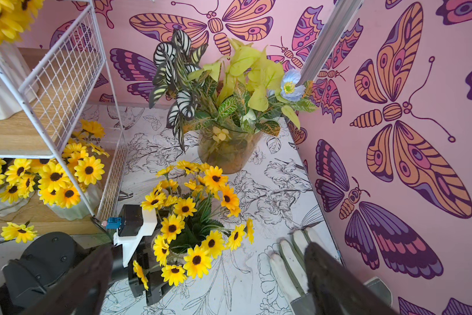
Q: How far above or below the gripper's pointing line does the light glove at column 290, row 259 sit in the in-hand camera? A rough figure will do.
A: Down 289 millimetres
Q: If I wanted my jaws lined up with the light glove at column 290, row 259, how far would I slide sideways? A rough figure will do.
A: Right 167 millimetres
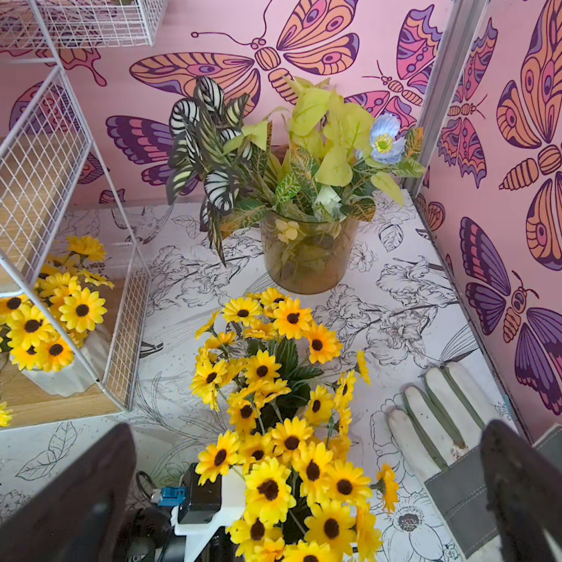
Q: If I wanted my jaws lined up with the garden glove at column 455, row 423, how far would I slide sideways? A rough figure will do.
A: Right 183 millimetres
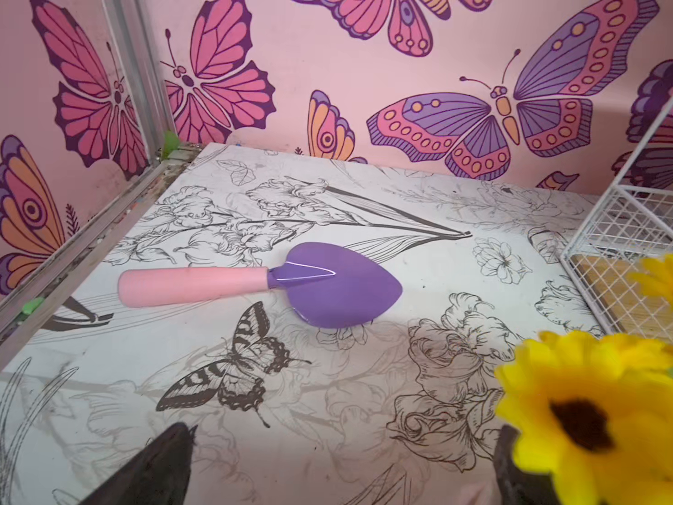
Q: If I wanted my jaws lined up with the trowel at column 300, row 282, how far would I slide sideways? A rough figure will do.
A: Left 33 millimetres
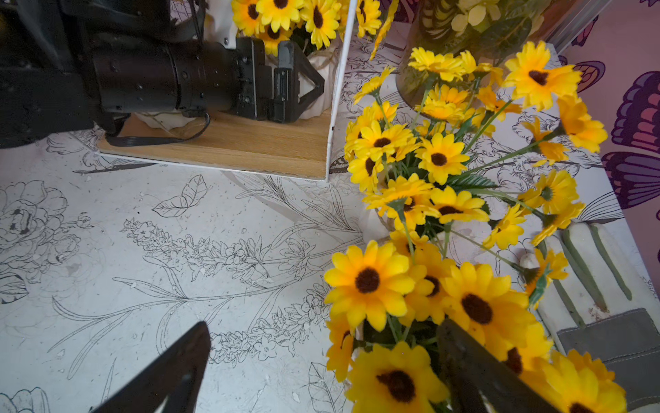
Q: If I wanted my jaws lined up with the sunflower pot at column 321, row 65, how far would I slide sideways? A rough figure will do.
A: Left 6 millimetres
